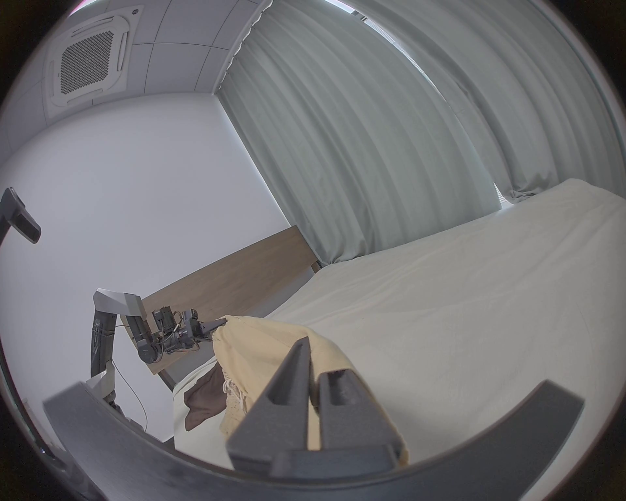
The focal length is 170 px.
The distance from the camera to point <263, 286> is 1183 mm.
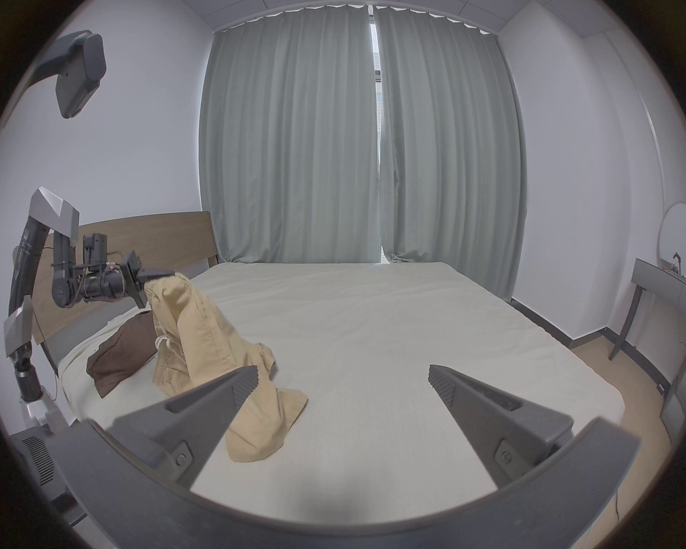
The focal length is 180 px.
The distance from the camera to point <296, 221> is 1403 mm.
